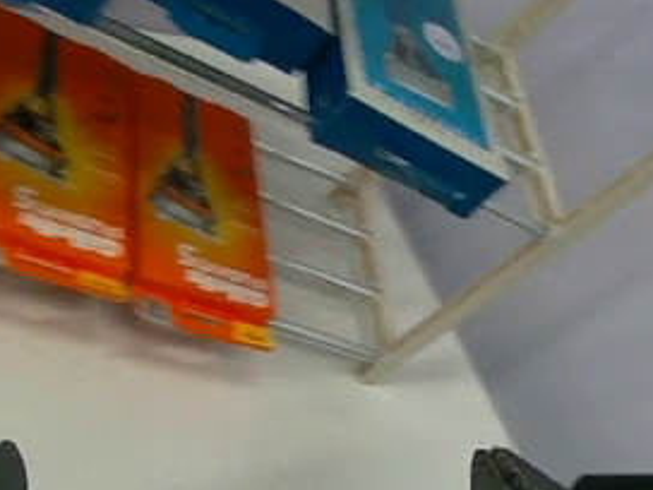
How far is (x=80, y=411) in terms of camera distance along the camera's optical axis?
1.746 ft

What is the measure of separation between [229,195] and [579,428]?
1.249 feet

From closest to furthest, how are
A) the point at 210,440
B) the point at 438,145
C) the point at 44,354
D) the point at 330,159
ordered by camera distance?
the point at 438,145
the point at 44,354
the point at 210,440
the point at 330,159

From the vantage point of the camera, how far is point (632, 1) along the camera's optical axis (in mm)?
783

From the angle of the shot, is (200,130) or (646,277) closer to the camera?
(200,130)

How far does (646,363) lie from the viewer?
0.771 meters

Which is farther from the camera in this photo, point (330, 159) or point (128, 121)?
point (330, 159)

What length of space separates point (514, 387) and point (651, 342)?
13.3 centimetres

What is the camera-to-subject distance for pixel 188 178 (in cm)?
62.3

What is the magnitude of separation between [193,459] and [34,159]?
0.200 meters

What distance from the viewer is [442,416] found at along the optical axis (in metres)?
0.740

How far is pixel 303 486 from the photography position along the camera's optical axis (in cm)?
60.6

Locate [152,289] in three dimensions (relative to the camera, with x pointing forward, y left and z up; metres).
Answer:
(0.550, 0.102, -0.026)

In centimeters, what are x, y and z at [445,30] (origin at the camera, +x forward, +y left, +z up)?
(57.1, -6.9, 12.4)

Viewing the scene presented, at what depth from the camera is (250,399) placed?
621 millimetres

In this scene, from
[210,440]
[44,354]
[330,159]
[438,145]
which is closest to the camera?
[438,145]

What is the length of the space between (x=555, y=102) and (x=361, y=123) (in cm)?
40.5

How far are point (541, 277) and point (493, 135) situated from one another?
0.330 meters

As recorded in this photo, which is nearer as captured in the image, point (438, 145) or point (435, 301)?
point (438, 145)

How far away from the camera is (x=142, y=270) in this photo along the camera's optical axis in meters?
0.550

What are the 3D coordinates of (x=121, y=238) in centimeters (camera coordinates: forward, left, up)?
(55.3, 12.0, 0.3)

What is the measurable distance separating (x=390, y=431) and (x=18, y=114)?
0.340m

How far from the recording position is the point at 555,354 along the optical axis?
0.825 meters
